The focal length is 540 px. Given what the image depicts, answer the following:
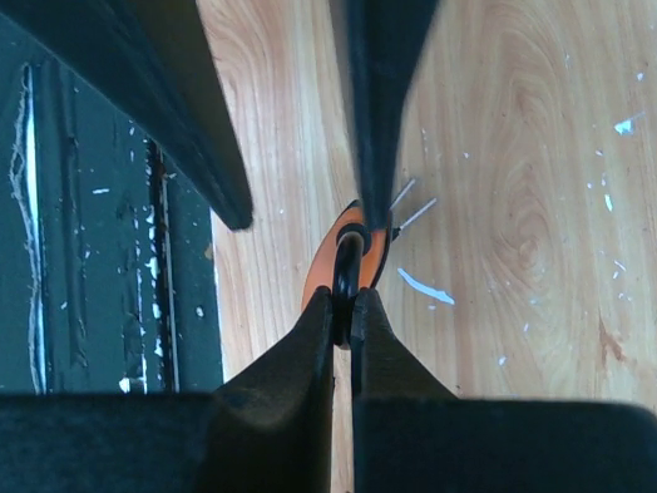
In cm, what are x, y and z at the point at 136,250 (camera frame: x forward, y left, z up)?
(29.9, 10.3, -0.2)

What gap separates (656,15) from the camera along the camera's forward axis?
0.272 m

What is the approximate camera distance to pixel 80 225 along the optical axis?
0.301 metres

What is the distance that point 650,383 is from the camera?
0.876 feet

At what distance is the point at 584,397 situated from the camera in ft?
0.887

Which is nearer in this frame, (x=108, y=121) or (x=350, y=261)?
(x=350, y=261)

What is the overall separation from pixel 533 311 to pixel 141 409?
26.9cm

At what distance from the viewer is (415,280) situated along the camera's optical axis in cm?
28.2

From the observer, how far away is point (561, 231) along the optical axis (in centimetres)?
27.4

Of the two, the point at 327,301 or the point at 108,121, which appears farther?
the point at 108,121

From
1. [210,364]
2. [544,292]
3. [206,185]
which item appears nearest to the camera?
[206,185]

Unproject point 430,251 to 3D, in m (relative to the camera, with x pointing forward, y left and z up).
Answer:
(0.281, -0.054, -0.003)

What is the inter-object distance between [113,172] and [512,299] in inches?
8.82

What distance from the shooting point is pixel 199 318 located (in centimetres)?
29.6

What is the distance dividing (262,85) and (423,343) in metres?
0.162

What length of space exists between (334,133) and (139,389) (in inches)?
6.72

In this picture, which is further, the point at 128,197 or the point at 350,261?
the point at 128,197

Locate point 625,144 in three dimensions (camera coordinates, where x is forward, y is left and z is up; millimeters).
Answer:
(272, -157, 54)

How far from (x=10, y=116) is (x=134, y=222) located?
8.9cm

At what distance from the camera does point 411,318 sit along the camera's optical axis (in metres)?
0.281

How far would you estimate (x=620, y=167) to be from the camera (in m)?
0.272

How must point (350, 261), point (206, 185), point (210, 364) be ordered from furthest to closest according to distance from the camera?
point (210, 364) > point (350, 261) > point (206, 185)
